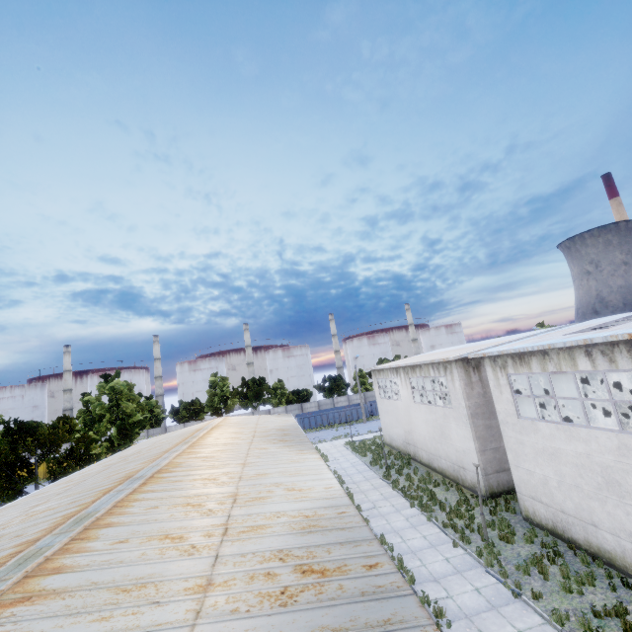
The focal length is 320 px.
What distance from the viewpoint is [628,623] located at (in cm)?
882

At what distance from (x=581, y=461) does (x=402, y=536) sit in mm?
8562

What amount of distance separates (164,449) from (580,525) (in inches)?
746

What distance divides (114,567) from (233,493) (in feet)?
12.4

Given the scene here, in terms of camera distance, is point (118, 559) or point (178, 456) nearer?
point (118, 559)

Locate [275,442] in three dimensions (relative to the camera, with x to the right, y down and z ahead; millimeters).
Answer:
(-2120, 6563, 16344)

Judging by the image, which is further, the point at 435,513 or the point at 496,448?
the point at 496,448

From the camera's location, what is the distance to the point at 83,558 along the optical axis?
587 centimetres

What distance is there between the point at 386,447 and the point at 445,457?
1144 cm

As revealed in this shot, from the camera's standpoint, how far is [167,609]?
4445 mm

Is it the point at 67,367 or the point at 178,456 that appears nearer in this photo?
the point at 178,456

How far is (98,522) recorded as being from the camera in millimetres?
7398

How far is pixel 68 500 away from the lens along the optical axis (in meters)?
10.4

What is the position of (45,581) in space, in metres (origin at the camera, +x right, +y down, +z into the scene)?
(-4.46, 4.38, 5.21)

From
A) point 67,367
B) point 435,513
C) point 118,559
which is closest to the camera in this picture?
point 118,559

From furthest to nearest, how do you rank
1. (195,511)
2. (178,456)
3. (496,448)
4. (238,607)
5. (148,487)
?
(496,448) → (178,456) → (148,487) → (195,511) → (238,607)

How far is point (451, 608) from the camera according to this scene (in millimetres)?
10617

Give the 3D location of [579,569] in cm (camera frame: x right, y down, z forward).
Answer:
(957, 921, 1149)

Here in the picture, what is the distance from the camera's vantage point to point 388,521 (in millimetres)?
17109

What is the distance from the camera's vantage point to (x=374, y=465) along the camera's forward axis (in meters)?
26.8

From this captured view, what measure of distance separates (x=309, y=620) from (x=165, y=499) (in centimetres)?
629

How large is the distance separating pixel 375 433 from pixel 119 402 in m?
29.0

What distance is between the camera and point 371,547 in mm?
5887
